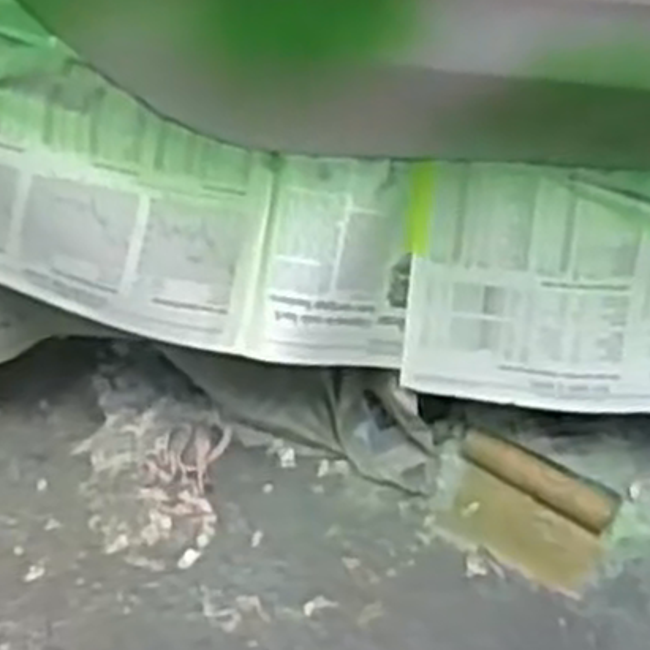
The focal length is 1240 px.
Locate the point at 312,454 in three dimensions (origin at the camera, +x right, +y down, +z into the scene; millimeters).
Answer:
(-11, 115, 1099)

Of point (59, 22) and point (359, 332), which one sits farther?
point (359, 332)

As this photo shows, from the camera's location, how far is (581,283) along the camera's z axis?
963 millimetres

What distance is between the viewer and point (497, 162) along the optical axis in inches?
36.59

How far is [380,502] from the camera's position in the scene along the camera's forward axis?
1.066 meters

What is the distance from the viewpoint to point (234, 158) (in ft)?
3.013

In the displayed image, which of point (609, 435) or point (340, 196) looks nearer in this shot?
point (340, 196)

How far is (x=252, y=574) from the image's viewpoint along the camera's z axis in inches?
40.05

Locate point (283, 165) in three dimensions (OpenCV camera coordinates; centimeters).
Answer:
(-3.1, -12.0, 92.8)

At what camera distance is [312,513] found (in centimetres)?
105.7

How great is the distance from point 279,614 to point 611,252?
0.389 metres

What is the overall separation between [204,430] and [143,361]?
3.98 inches

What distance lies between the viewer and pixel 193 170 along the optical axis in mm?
906

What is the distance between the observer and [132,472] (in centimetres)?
108.1

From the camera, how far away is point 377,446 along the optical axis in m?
1.079

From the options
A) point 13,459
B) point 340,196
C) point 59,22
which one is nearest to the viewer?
point 59,22

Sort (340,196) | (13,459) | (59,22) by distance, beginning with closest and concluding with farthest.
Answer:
(59,22), (340,196), (13,459)

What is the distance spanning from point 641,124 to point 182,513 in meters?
0.490

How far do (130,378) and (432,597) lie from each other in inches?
13.66

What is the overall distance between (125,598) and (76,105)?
0.404 meters

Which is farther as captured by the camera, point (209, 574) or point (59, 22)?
point (209, 574)

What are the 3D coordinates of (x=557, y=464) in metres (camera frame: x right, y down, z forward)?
(0.200, 0.120, 1.066)

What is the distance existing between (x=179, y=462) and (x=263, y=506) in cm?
8.6
